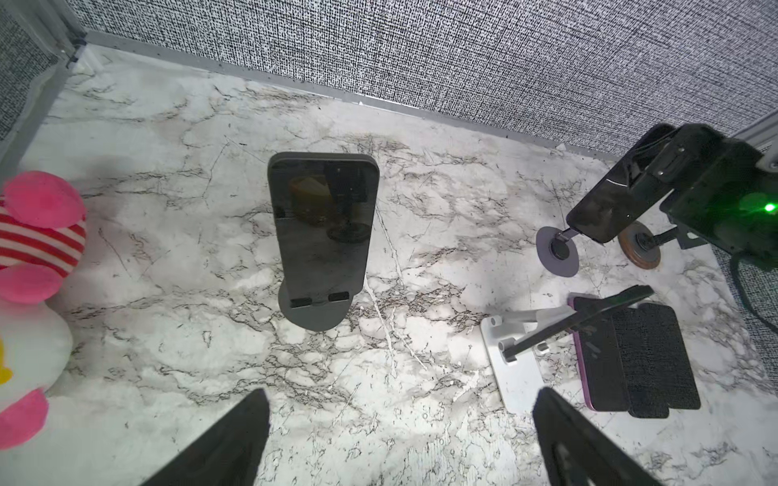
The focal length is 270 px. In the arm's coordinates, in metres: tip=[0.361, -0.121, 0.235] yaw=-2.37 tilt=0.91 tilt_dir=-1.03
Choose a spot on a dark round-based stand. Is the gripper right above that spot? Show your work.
Dark round-based stand: pixel (557, 252)
Going straight down, the gripper lands at: (339, 385)
Offset right in the picture ≈ 0.332 m
Offset up in the picture ≈ 0.179 m
Picture right, in the arm's axes = (cos(yaw), sin(yaw)) = (cos(-2.37), sin(-2.37)) = (-0.717, -0.697)
Picture up, in the arm's axes = (-sin(yaw), cos(yaw)) = (0.697, -0.717)
Move = offset right × picture right + offset up × picture up = 0.332 × (-0.717, -0.697) + 0.179 × (0.697, -0.717) = (-0.113, -0.360) m
New position = tip + move = (0.361, -0.121) + (-0.113, -0.360) = (0.248, -0.481) m
Length of the move = √((-0.113)² + (-0.360)²) = 0.377 m
Lined up (within 0.02 m)? 0.377 ≥ 0.02, so no
